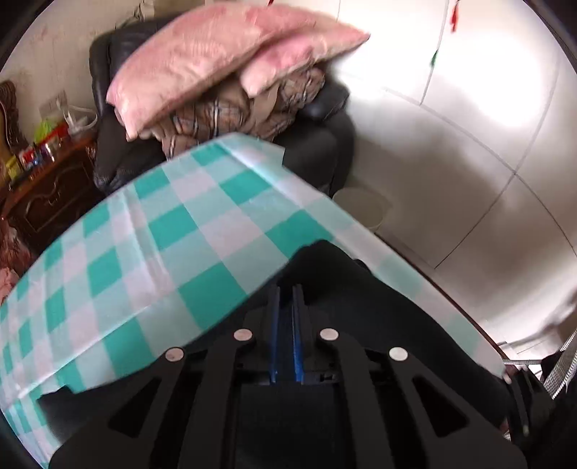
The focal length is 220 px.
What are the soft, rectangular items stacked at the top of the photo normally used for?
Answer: They are pillows, which are normally used to support the head while resting or sleeping.
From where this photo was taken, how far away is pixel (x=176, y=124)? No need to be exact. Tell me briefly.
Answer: 16 inches from the camera.
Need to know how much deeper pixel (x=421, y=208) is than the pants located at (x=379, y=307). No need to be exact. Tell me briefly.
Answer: It's 25 inches deeper.
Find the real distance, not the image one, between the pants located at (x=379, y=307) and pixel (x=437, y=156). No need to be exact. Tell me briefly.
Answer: About 29 inches, straight-line.
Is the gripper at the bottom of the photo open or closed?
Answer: It appears slightly open.
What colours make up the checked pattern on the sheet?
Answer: The checked pattern is teal green and white.
